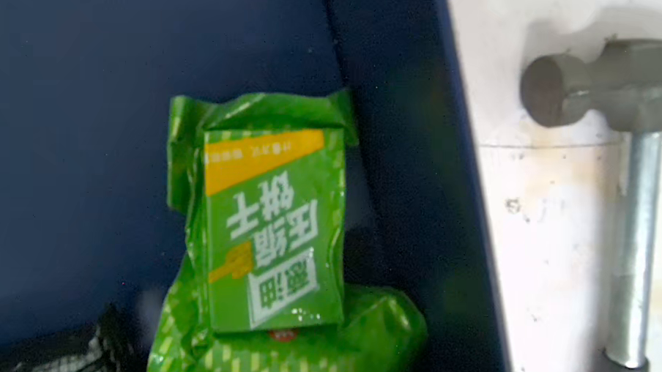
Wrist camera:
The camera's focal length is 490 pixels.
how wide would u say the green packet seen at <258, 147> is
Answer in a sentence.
The real width of the green packet seen at <258, 147> is roughly 34mm.
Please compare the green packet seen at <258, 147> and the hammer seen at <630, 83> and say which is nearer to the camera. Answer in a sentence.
In the depth comparison of the green packet seen at <258, 147> and the hammer seen at <630, 83>, the closer one is the green packet.
